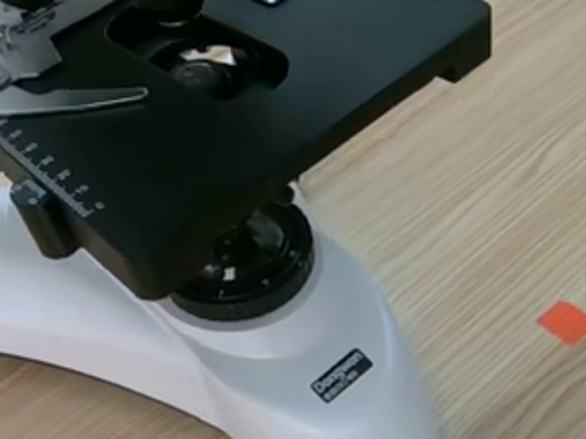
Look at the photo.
(1) distance camera point (x=35, y=435)
1) 84 mm
2) 369 mm
3) 770 mm
4) 176 mm
Solution: 2) 369 mm
(2) How far back from the lens is point (x=135, y=99)?
1) 1156 mm
2) 240 mm
3) 406 mm
4) 685 mm
Solution: 2) 240 mm
(3) I'm trying to figure out if point (x=17, y=384) or point (x=172, y=13) is closer to the camera. Which?
1) point (x=17, y=384)
2) point (x=172, y=13)
Solution: 2) point (x=172, y=13)
(4) What distance is point (x=517, y=295) from the camera at?
1) 394 mm
2) 204 mm
3) 55 mm
4) 106 mm
Solution: 1) 394 mm
(5) camera to point (x=109, y=101) distance pls
1) 241 mm
2) 430 mm
Solution: 1) 241 mm
(6) Could you work out the distance between point (x=109, y=101) and point (x=35, y=435)?
1) 200 mm
2) 382 mm
Solution: 1) 200 mm
(7) Can you measure point (x=172, y=13) to point (x=135, y=99)?
1) 30 mm
2) 21 mm
3) 44 mm
4) 14 mm
Solution: 3) 44 mm
